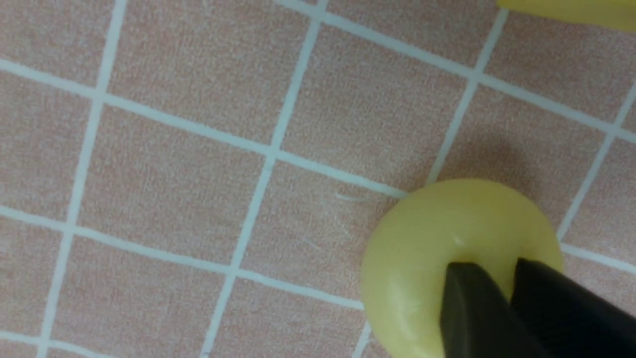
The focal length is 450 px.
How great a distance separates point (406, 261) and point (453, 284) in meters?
0.014

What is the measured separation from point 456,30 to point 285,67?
0.050 meters

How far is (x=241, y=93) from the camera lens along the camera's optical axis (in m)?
0.127

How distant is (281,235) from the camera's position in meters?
0.140

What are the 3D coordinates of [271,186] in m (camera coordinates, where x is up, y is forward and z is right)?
(0.000, 0.135, -0.015)

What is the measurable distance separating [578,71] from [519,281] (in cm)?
6.8

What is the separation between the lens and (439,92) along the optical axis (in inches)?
5.21

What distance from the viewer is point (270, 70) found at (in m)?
0.126

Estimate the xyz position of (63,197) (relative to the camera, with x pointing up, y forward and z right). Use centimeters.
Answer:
(-0.4, 12.9, -7.4)

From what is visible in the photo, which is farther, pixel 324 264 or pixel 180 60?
pixel 324 264

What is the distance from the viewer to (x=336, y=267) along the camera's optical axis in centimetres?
14.4

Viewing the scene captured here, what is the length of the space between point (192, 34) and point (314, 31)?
3.3 cm

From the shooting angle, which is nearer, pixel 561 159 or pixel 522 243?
pixel 522 243

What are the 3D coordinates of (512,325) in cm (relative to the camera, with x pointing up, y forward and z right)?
(-2.8, 9.1, 3.9)

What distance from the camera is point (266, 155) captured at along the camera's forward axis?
0.132m

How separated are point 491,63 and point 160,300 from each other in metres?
0.123

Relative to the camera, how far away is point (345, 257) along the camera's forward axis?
0.471 feet

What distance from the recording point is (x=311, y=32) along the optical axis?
0.124 metres

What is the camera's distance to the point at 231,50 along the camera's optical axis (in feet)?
0.404

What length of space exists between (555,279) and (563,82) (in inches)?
2.52

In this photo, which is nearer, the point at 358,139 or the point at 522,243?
the point at 522,243
